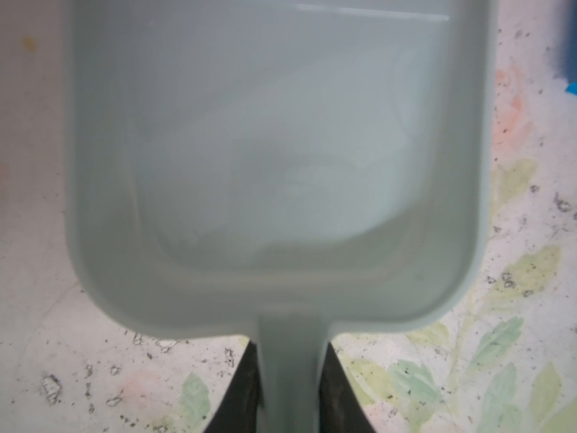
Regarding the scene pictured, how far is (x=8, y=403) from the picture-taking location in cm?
14.1

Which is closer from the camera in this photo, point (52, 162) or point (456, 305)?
point (52, 162)

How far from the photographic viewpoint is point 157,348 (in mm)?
141

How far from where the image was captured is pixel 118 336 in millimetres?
138

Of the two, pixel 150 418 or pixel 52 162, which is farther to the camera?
pixel 150 418

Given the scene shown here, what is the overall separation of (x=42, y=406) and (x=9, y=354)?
35 mm

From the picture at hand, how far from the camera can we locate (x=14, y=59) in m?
0.107

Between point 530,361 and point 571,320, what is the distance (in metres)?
0.036

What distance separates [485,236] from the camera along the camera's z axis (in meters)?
0.144

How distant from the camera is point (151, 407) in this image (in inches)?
5.87

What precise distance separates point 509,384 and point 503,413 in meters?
0.022

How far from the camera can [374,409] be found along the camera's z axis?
0.163 m

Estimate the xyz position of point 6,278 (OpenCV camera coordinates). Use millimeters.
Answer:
(-146, 30, 127)

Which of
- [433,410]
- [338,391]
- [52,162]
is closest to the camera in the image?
[338,391]

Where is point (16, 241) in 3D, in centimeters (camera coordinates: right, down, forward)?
(-13.8, 1.2, 12.4)

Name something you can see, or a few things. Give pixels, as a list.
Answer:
- empty dustpan (273,149)

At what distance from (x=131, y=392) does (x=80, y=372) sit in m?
0.030

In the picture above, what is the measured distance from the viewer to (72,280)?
5.11 inches
